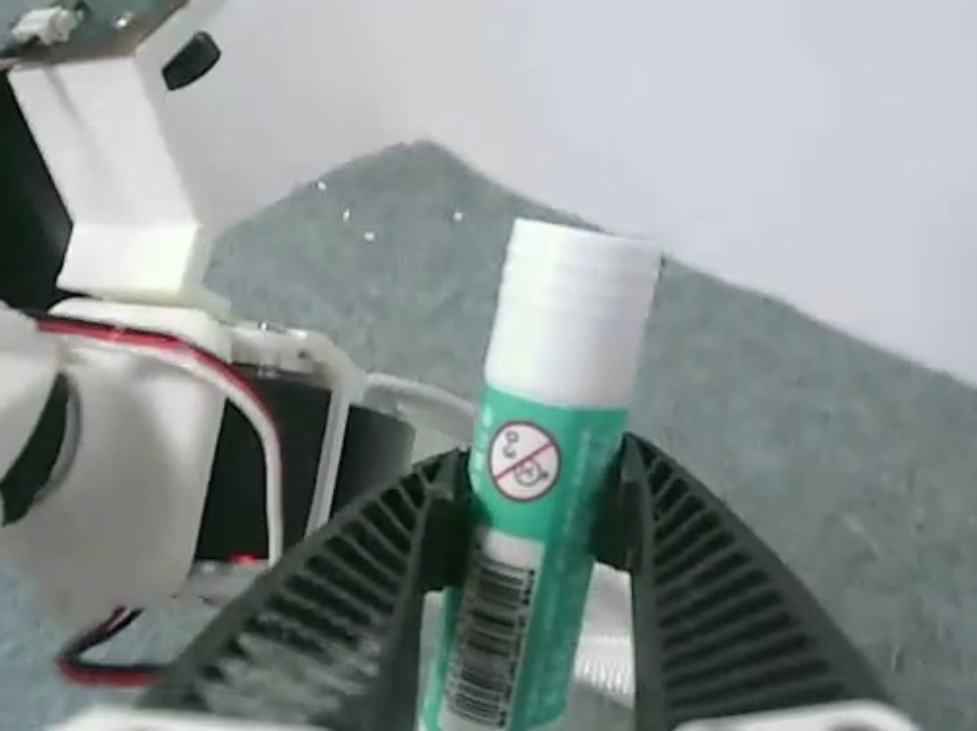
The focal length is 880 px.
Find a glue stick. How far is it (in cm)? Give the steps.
Location: (578, 287)
Edge pixels: (472, 486), (596, 511)
Size in pixels = sqrt((596 - 472)^2 + (511 - 486)^2) = 126 px
Real size ≈ 1.8 cm
Distance = focal length * real size / size in pixels = 880 * 1.8 / 126 = 12.6 cm
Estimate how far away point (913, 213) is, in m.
0.478
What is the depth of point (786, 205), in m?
0.539
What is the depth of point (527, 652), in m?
0.123
